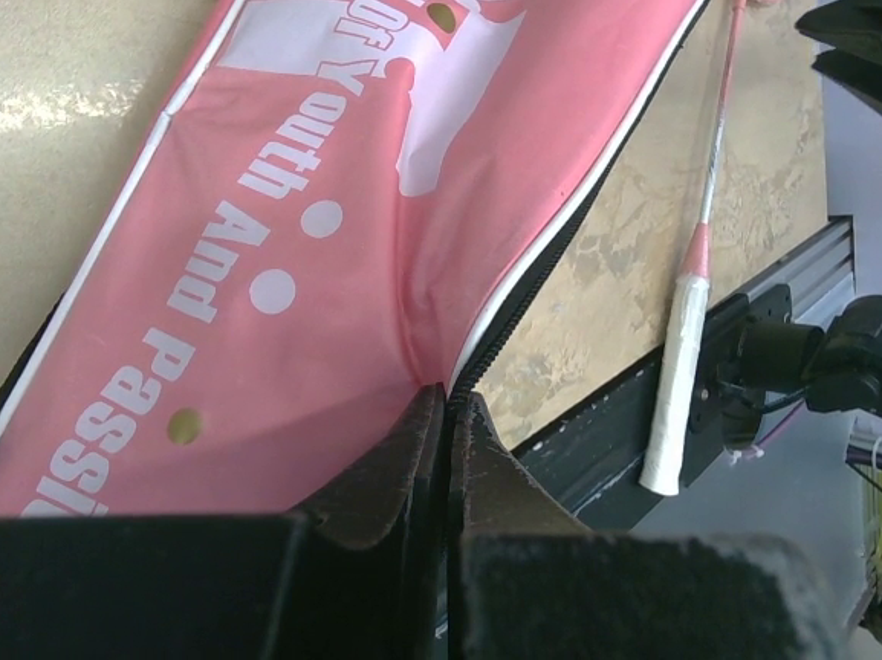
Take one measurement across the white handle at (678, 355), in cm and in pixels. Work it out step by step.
True span: about 17.1 cm
Edge pixels: (657, 493), (692, 274)
Span in the image = sqrt((692 - 657)^2 + (493 - 274)^2) = 222 px
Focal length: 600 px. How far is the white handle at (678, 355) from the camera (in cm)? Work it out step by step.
Distance = focal length * true span / span in the image = 600 * 17.1 / 222 = 46.2 cm
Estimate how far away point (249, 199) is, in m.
0.166
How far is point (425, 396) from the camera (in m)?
0.131
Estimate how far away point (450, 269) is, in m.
0.140
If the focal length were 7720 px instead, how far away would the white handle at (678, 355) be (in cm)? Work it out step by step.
Distance = focal length * true span / span in the image = 7720 * 17.1 / 222 = 594.6 cm
